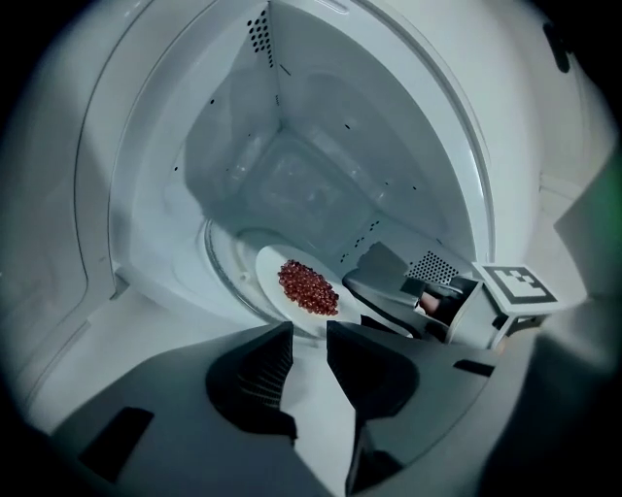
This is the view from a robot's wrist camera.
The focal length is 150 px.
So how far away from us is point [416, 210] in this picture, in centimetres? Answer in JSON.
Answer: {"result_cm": 19.9}
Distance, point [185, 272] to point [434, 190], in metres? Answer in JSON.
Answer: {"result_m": 0.267}
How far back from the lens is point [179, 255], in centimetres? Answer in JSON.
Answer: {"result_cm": 9.8}
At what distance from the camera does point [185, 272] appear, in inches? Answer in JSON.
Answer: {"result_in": 3.7}
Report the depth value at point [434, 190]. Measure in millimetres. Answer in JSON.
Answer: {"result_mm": 138}
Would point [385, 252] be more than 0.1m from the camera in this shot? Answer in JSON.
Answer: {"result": true}
